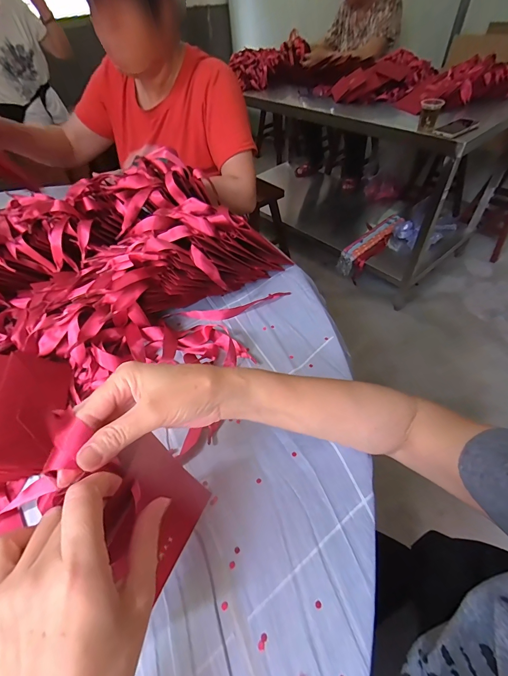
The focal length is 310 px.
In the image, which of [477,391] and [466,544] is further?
[477,391]

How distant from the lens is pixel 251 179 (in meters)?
0.721

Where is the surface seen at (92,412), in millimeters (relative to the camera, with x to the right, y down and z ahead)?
(-114, 52, 220)

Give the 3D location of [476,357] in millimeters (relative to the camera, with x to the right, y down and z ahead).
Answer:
(1016, 90, 1430)

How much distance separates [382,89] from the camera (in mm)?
1302

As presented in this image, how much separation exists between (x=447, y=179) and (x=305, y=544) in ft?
4.138

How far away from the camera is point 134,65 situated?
614 millimetres

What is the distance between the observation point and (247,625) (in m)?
0.259

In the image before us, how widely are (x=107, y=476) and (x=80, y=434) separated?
0.036 m

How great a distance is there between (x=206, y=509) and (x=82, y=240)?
419mm

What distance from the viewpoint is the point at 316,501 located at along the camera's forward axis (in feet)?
1.038

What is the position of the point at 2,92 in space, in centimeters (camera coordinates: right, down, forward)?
(-110.3, -107.6, 137.4)

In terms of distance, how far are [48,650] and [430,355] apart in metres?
1.717

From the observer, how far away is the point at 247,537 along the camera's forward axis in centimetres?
29.9

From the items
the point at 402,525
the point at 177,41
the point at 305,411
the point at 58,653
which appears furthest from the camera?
the point at 402,525

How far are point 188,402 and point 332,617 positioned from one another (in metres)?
0.218

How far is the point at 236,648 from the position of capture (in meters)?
0.251

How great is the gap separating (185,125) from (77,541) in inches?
31.98

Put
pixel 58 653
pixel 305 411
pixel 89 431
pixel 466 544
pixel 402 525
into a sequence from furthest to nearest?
pixel 402 525
pixel 466 544
pixel 305 411
pixel 89 431
pixel 58 653

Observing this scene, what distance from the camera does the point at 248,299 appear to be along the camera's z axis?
1.709ft

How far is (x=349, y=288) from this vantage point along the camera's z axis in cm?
180.3

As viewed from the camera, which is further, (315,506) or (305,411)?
(315,506)
